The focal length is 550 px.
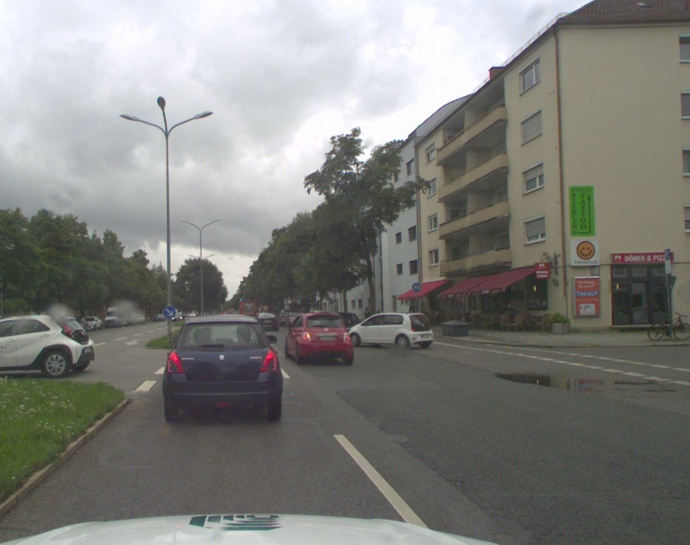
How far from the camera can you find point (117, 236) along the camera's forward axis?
72795 millimetres

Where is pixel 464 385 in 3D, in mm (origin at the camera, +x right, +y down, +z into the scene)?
(2301, 2317, 11874)

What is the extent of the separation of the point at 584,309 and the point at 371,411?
2317 centimetres

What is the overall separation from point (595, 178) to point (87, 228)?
4387 centimetres

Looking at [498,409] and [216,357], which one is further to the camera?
[498,409]

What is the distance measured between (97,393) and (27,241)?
3418 cm

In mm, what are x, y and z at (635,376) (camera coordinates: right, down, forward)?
(6227, 2343, 13788)

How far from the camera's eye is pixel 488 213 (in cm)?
3611

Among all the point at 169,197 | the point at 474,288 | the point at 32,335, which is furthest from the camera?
the point at 474,288

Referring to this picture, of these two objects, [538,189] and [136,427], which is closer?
[136,427]

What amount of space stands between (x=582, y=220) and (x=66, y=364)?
25.3 meters

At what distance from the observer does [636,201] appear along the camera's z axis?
30174 millimetres

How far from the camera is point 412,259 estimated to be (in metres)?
50.1

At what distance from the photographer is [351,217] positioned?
3173cm

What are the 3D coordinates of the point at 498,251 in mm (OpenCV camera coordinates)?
(8470, -1115, 34951)

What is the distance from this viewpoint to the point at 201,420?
685 centimetres

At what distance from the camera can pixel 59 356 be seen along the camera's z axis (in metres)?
11.7

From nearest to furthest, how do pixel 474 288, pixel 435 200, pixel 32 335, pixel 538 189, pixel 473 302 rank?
pixel 32 335 → pixel 538 189 → pixel 474 288 → pixel 473 302 → pixel 435 200

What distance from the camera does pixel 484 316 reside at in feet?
110

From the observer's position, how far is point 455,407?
8983 millimetres

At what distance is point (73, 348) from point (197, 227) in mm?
42725

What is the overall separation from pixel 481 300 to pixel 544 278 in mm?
6753

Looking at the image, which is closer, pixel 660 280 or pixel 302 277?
pixel 660 280
